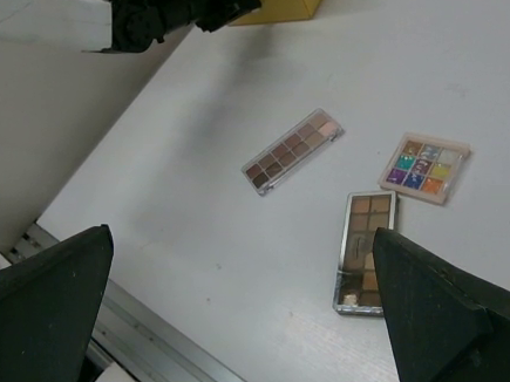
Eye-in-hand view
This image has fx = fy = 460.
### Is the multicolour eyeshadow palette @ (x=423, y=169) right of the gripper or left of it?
Right.

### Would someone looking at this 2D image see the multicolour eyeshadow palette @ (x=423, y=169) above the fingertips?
Yes.

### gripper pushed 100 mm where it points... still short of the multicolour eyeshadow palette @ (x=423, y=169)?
Yes.

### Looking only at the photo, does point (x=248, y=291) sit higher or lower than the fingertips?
Lower.

